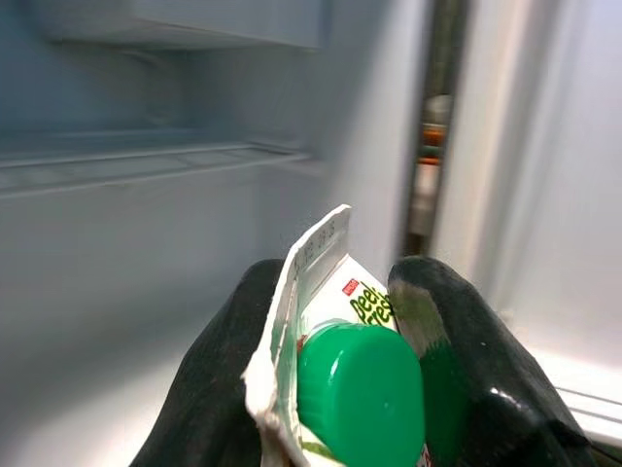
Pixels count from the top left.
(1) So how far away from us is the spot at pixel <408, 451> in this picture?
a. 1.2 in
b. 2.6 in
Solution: b
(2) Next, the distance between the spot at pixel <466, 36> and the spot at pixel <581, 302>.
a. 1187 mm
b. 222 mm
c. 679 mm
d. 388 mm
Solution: b
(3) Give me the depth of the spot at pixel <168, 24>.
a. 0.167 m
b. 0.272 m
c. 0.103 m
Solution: b
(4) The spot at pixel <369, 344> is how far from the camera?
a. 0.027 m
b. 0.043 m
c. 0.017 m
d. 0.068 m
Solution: d
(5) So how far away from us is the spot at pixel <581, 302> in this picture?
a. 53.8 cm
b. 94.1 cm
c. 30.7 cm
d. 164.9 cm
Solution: c
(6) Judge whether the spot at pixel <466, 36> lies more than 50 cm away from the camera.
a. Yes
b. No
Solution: b
